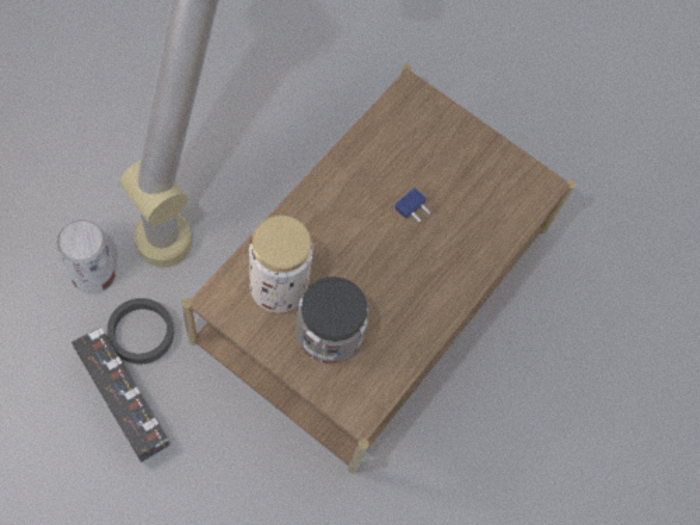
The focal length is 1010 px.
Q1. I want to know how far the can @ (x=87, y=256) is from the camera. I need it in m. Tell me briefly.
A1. Estimated at 1.38 m.

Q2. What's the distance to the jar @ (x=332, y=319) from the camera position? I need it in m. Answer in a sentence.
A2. The jar @ (x=332, y=319) sits about 1.24 m away.

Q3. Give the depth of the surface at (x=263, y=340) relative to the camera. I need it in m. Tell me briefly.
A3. Close to 1.32 m.

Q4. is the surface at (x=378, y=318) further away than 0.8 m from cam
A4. Yes.

